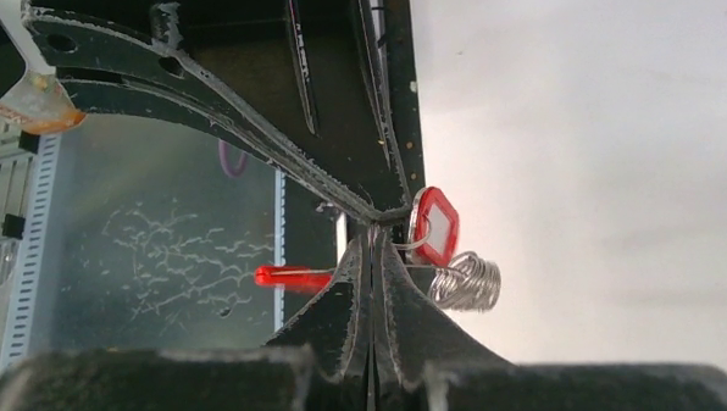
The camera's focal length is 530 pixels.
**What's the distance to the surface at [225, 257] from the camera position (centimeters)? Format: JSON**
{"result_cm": 57.2}

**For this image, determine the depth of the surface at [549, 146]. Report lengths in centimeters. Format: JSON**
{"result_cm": 48.9}

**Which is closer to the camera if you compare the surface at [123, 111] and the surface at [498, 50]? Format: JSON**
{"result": "surface at [123, 111]"}

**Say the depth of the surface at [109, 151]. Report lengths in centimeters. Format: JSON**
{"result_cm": 67.8}

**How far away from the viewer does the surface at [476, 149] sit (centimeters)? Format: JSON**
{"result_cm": 51.4}

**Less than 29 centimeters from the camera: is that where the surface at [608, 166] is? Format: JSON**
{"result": false}

